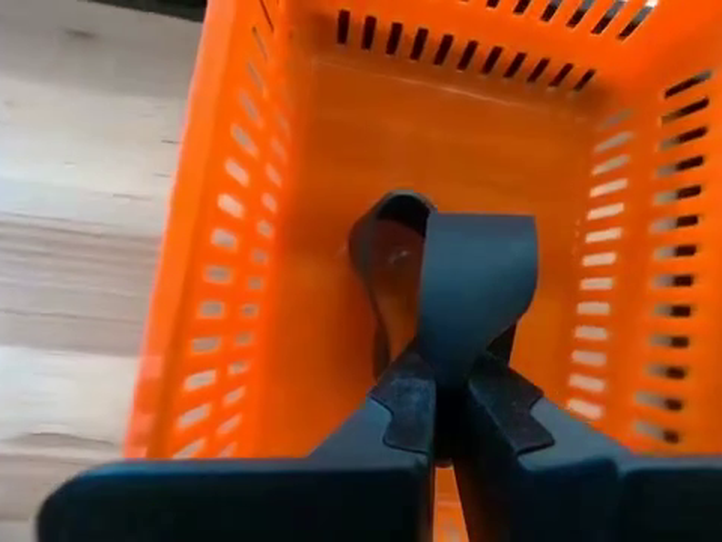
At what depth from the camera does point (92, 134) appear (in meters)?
0.142

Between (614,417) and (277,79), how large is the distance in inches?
4.80

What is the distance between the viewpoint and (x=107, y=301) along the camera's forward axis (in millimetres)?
139

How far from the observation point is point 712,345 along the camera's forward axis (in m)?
0.098

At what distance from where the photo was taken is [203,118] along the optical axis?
90 mm

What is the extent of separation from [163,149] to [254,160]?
0.142ft

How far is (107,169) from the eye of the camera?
141 mm

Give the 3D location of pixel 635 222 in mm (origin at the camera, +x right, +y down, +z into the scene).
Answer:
(74, -13, 126)

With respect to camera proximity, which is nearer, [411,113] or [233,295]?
[233,295]

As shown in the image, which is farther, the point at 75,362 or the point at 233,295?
the point at 75,362

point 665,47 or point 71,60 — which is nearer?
point 665,47

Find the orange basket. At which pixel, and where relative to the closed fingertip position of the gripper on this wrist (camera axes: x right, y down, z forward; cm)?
(263, 226), offset (-4.4, -3.0, 2.0)

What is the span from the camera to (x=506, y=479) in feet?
0.199

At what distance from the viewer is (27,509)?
0.133 metres

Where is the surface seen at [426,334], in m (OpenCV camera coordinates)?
(0.012, 0.011, 0.087)

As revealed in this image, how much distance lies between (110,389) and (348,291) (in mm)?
69

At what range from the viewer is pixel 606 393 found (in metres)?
0.127

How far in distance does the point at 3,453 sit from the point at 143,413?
7.8 cm
